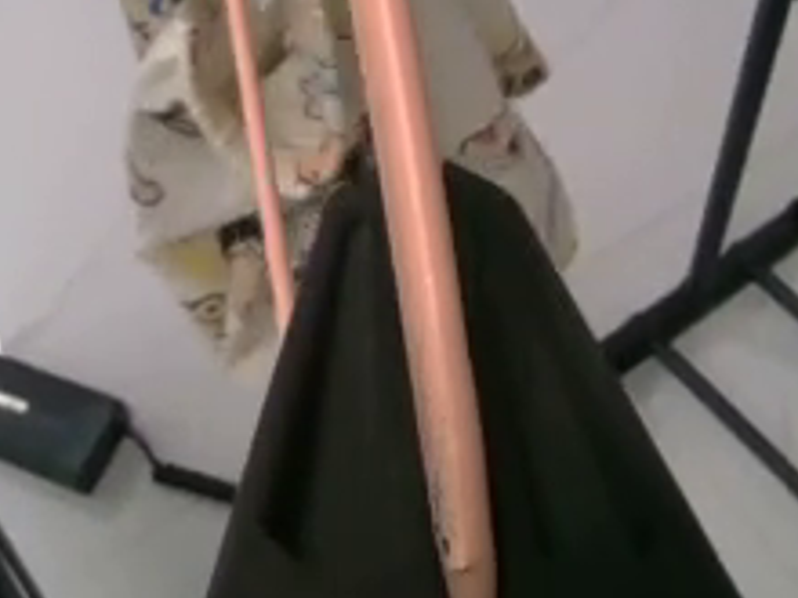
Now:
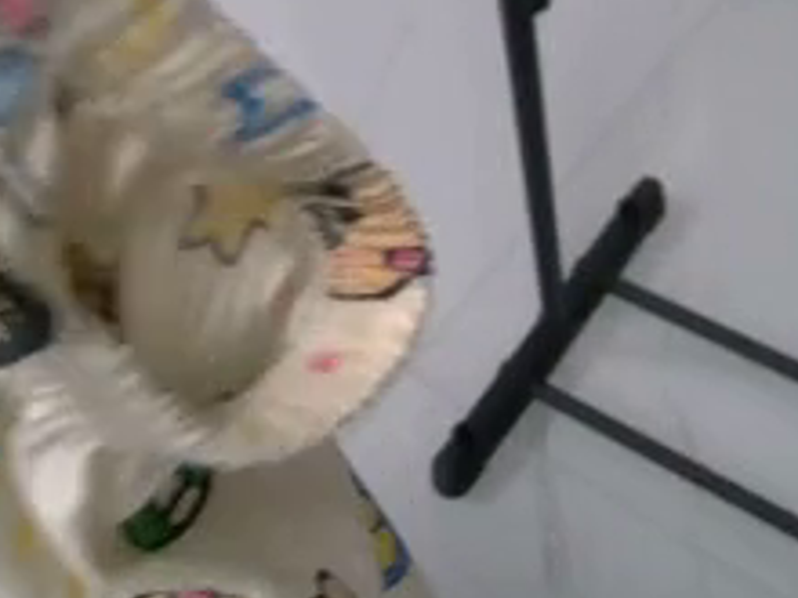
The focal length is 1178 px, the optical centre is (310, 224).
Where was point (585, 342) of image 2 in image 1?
[718, 319]
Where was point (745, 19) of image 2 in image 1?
out of view
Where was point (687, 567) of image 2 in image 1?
[746, 547]
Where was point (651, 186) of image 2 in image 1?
out of view
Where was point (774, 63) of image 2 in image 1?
out of view
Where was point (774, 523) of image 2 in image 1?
out of view
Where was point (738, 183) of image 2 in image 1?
out of view
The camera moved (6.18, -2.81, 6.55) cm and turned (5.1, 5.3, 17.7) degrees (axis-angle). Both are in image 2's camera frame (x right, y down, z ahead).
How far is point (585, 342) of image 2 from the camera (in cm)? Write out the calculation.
Match in image 1: (718, 319)
Lens distortion: small
With the camera's turn undone = (718, 319) rotated by (-5.1, -5.3, -17.7) degrees = (628, 310)
Disparity in x = 628 − 585 = 43 px
Pixels from centre = 628 − 310 = 318 px
Depth = (focal length × move right − pixels from centre × move ahead) ÷ disparity = (1178 × 6.18 − 318 × 6.55) ÷ 43 = (7280.04 − 2082.9) ÷ 43 = 5197.14 ÷ 43 = 120.9 cm
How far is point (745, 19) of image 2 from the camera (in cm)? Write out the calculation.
Match in image 1: out of view, so can't triangulate
Estimated depth ≈ 138.3 cm
